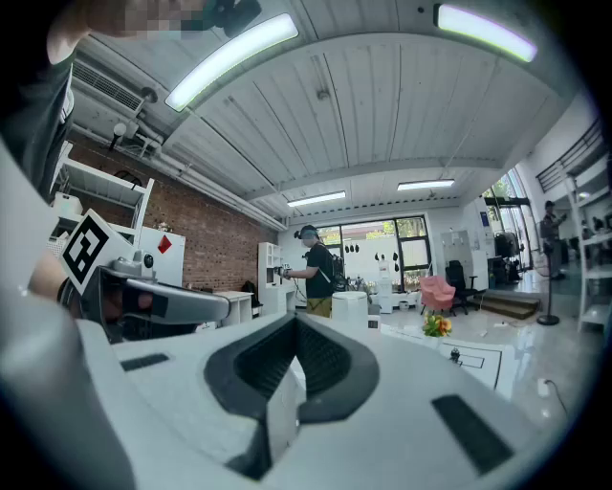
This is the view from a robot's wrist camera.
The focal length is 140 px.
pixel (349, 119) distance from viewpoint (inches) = 53.7
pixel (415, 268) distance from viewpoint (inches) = 129.1
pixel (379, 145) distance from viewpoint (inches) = 67.7
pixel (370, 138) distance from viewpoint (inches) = 63.4
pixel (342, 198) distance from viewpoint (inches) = 132.1
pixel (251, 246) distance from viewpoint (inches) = 138.1
